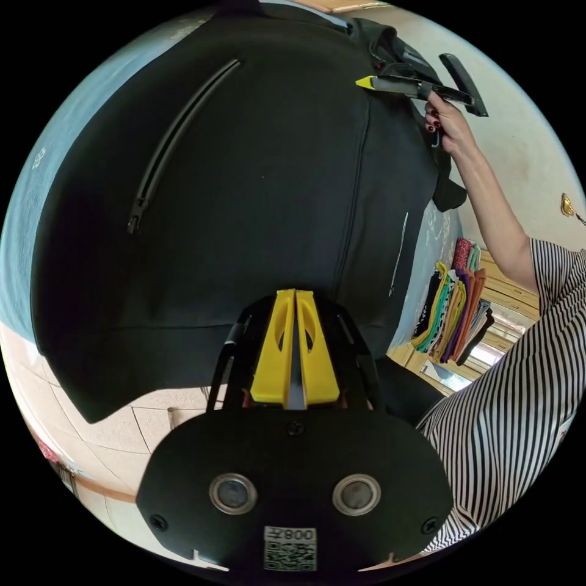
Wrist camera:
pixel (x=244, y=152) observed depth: 10.3 centimeters
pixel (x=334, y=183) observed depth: 15.8 centimeters
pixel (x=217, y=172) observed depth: 9.9 centimeters
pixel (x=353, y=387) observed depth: 6.4 centimeters
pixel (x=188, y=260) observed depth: 10.8 centimeters
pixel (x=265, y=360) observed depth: 7.5 centimeters
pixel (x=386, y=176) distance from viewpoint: 19.9 centimeters
